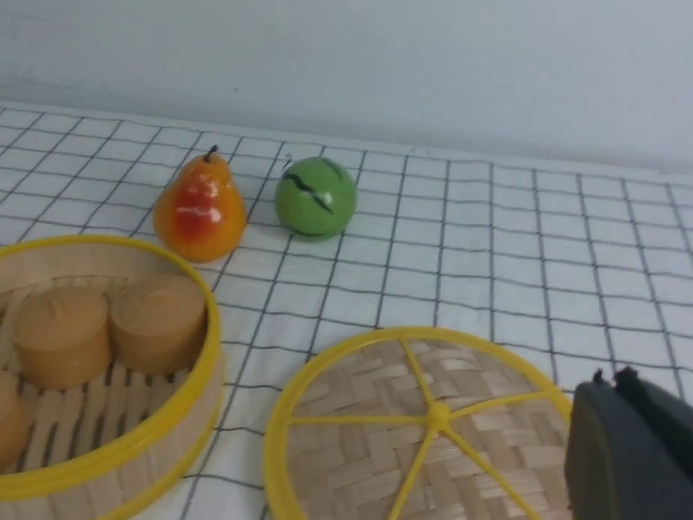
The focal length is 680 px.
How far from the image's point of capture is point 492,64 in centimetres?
76.0

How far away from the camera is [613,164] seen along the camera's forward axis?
80.7cm

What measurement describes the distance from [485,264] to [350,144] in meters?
0.25

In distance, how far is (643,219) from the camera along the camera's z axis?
70.6 cm

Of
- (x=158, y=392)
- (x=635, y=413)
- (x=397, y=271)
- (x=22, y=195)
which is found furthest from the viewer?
(x=22, y=195)

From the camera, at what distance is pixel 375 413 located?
458mm

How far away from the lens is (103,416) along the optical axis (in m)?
0.46

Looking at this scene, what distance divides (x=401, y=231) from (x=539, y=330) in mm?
173

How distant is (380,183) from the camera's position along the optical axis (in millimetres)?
747

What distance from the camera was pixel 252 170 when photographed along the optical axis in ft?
2.49

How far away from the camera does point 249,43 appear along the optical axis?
793mm

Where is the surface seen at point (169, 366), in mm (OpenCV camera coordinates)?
(-125, 75, 479)

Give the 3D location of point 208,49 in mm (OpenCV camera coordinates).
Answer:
(-162, -248, 807)

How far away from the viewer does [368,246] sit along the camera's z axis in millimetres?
656

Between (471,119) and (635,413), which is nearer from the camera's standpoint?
(635,413)

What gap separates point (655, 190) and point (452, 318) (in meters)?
0.33

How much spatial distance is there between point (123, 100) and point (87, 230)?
26.7 cm

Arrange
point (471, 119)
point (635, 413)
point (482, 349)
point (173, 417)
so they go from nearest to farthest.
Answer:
point (635, 413) < point (173, 417) < point (482, 349) < point (471, 119)

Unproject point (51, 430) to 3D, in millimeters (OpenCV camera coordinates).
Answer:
(-192, 111, 443)

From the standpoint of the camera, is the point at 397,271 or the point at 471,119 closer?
the point at 397,271

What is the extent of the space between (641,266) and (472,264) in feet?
0.53

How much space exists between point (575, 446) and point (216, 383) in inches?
15.51

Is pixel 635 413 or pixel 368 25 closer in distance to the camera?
pixel 635 413
